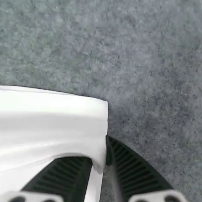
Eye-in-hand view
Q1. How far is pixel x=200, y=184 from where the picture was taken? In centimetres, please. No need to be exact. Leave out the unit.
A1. 17

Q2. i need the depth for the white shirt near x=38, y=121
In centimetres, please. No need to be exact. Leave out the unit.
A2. 13

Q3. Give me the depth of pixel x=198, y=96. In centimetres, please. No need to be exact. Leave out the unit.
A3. 17

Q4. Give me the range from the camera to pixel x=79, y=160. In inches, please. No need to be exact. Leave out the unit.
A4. 4

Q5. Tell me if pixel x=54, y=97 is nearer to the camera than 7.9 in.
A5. yes

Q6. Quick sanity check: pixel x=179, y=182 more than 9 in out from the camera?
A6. no

